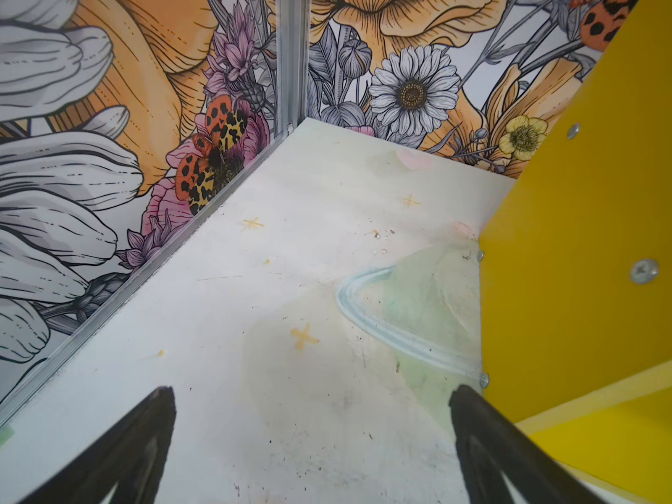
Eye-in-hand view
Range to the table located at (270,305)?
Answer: 251 mm
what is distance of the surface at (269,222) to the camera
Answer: 311 mm
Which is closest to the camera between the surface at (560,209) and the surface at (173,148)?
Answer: the surface at (560,209)
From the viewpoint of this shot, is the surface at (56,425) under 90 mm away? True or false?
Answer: false
